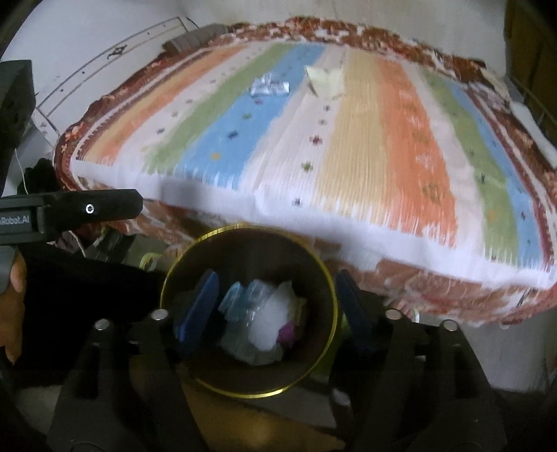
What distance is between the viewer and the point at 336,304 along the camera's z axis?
0.810 ft

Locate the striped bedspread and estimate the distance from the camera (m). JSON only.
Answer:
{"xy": [348, 146], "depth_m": 0.305}

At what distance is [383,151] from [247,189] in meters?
0.223

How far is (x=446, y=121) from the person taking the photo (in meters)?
0.359

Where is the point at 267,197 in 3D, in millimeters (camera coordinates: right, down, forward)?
(-12, -30, 285)

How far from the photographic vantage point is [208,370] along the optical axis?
0.804ft

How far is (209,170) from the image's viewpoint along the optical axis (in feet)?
1.006

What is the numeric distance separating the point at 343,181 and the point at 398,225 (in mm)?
94

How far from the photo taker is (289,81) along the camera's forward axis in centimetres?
45.9

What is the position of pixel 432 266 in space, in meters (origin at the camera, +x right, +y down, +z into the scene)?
(0.214, 0.064, 0.232)

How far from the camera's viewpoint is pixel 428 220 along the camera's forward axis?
237mm

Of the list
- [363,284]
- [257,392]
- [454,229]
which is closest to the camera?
[257,392]

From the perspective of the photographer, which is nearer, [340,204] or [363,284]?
[340,204]

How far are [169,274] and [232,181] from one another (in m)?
0.170

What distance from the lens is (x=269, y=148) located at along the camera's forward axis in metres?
0.313

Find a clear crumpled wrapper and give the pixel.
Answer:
[270,87]

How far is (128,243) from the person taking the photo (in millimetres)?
872

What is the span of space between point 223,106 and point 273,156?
0.730ft

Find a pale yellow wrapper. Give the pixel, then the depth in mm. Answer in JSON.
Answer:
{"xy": [326, 82], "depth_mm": 366}

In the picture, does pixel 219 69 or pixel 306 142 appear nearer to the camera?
pixel 306 142
